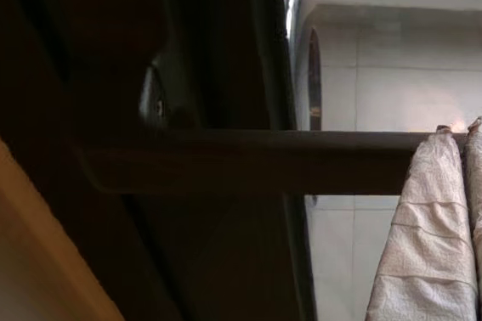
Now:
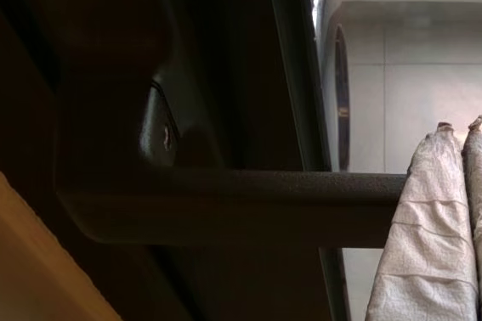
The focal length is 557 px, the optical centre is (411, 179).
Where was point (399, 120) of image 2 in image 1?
[369, 122]
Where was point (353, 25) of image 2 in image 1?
[327, 27]
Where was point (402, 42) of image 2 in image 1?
[375, 46]
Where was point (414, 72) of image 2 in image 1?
[386, 76]
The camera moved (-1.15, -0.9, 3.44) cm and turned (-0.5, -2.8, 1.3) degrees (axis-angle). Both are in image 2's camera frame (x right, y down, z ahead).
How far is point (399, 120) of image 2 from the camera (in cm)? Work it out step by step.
Match in image 1: (369, 122)
Lens distortion: small
Corrected for the turn = (369, 122) rotated by (0.5, 2.8, -1.3) degrees = (395, 118)
Parallax in x = 395 − 399 = -4 px, too small to triangulate
Depth by eye ≈ 171.5 cm
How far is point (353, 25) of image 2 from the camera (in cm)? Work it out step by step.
Match in image 1: (327, 27)
Lens distortion: small
Corrected for the turn = (327, 27) rotated by (0.5, 2.8, -1.3) degrees = (351, 24)
Parallax in x = 351 − 353 = -2 px, too small to triangulate
Depth by eye ≈ 201.8 cm
